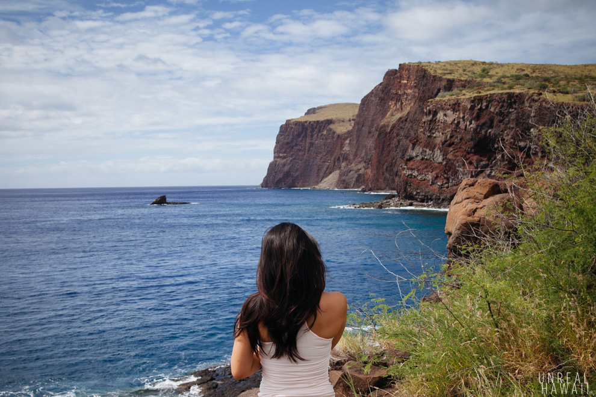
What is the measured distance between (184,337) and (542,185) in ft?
38.0

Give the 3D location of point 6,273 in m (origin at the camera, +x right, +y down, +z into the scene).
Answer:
(-18.01, 4.64, 22.81)

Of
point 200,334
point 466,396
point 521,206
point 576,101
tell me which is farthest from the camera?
point 200,334

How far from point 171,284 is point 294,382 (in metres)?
18.9

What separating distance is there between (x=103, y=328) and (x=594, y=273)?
578 inches

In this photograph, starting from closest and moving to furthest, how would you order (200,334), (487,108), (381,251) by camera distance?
(200,334) → (381,251) → (487,108)

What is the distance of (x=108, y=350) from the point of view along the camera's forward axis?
11750mm

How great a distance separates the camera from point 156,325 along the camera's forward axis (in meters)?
13.7

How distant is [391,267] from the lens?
19.1 meters

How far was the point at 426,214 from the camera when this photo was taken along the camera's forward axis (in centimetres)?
4603

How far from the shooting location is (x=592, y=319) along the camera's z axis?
3.30 metres

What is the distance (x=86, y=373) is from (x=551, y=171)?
12.8 m

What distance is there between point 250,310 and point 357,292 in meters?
14.7

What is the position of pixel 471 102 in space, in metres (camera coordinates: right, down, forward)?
(22.45, -12.41, 47.66)

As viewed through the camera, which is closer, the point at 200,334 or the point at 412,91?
the point at 200,334

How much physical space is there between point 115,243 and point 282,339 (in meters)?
36.2

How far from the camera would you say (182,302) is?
16.3 m

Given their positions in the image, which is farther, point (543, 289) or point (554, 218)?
point (554, 218)

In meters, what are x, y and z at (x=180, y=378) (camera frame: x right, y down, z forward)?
(-3.14, 4.81, 9.84)

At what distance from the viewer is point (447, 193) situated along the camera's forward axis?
51.9 metres

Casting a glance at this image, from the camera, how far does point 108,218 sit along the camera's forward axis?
59938 millimetres

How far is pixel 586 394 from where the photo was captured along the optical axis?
2.88 m

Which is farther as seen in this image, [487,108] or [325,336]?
[487,108]
